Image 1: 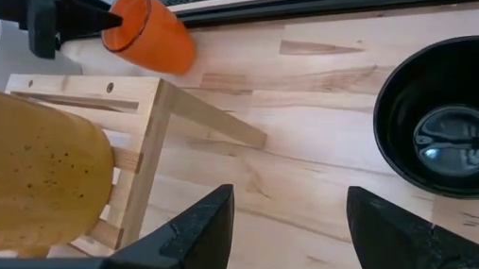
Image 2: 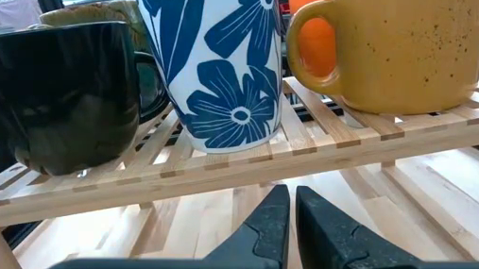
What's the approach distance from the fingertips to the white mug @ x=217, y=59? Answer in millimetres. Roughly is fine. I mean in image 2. 83
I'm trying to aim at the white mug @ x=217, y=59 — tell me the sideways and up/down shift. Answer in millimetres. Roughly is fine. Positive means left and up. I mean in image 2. +36, +41
